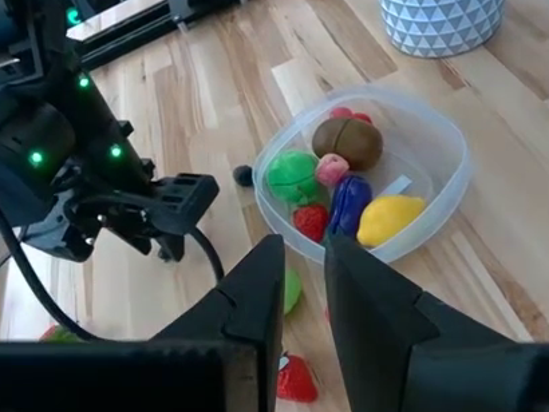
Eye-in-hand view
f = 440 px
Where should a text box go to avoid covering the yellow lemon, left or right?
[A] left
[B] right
[A] left
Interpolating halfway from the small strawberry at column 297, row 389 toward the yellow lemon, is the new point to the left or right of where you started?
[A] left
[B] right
[B] right
